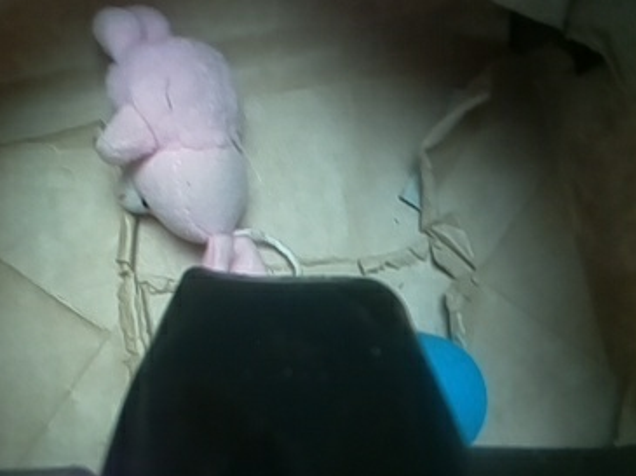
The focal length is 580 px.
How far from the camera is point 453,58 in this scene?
22.6 cm

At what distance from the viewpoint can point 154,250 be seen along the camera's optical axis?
19.8cm

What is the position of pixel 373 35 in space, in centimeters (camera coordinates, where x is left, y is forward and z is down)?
(-2.1, 22.3, -7.5)

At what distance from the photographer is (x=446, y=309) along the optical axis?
0.688 ft

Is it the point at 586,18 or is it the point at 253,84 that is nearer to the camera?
the point at 586,18

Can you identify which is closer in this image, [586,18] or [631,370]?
[586,18]

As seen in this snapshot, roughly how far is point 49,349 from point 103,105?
3.46 inches

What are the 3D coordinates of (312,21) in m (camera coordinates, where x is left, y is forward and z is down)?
(0.002, 0.218, -0.079)

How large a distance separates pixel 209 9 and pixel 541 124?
127 millimetres

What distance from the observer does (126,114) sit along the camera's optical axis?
0.559 ft

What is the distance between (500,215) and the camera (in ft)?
0.715

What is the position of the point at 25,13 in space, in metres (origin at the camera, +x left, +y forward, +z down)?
(0.095, 0.182, -0.075)

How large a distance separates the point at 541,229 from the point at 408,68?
0.249 feet

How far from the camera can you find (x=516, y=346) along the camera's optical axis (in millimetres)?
210

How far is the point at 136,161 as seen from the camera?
0.576 ft

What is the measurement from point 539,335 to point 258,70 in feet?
0.457

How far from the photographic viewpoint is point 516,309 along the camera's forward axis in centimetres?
21.3

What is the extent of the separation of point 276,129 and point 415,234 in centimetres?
6.3

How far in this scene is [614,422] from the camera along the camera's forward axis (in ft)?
0.671
